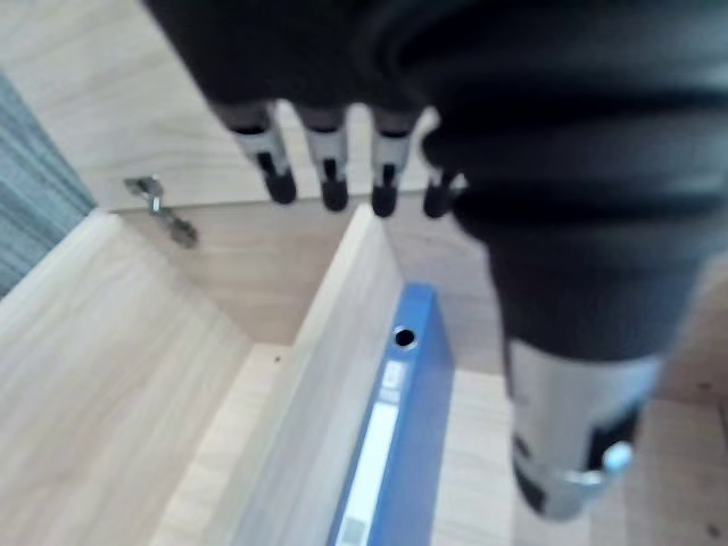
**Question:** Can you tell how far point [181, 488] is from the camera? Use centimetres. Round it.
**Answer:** Approximately 54 cm

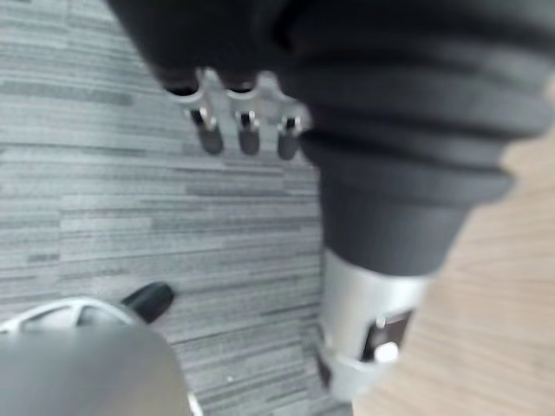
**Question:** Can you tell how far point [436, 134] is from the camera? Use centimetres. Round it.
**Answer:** Approximately 4 cm

